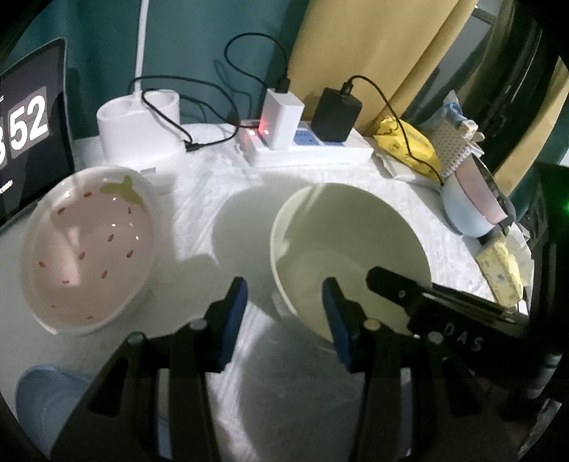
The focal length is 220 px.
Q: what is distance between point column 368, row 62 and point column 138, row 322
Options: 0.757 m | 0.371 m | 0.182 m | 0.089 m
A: 0.371 m
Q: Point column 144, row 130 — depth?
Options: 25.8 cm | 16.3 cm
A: 16.3 cm
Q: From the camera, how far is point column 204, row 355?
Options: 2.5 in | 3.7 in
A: 2.5 in
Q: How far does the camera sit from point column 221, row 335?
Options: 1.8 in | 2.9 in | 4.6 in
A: 2.9 in
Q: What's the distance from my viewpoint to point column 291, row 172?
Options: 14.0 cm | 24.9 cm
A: 24.9 cm
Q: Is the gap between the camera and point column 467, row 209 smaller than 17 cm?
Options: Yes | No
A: No
